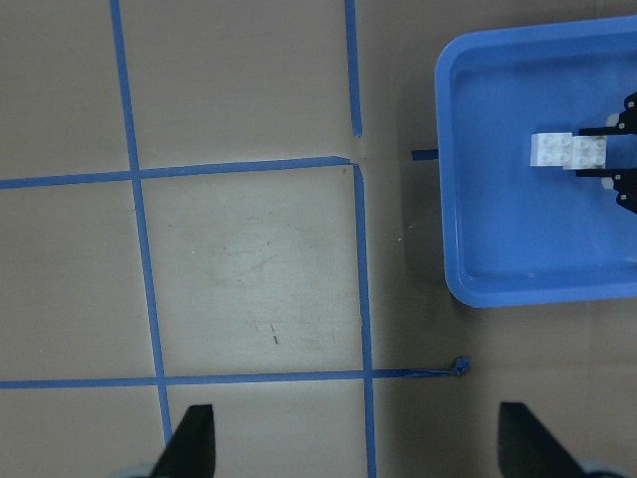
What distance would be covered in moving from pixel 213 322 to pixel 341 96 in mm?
284

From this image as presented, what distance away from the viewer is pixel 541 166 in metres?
0.476

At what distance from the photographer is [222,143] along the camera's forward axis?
1.629 ft

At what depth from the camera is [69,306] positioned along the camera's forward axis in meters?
0.538

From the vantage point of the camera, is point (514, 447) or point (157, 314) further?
point (157, 314)

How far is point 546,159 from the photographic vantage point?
45.4 centimetres

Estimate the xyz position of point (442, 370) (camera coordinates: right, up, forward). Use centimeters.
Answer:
(13.8, -14.7, 51.7)

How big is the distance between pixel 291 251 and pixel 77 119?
26.9 cm

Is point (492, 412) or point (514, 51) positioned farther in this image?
point (492, 412)

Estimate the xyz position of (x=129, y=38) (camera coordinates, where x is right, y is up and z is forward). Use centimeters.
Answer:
(-19.6, 20.8, 48.6)

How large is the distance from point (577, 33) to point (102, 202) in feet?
1.662

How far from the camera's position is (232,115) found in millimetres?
491

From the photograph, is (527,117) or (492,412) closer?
(527,117)

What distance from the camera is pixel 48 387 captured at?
55.7cm

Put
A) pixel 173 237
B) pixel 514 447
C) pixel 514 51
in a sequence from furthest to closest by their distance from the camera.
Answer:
pixel 173 237 → pixel 514 51 → pixel 514 447

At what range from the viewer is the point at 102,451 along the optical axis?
56.5 centimetres

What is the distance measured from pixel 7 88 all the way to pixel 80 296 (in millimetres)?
238

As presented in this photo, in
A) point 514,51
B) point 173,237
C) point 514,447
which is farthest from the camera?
point 173,237

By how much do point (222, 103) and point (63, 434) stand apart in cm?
43.9

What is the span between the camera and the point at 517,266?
49.4cm

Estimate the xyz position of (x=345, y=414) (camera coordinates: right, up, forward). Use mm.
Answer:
(31, -201, 535)

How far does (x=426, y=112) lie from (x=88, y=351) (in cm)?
46.5

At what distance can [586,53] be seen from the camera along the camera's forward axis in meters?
0.454
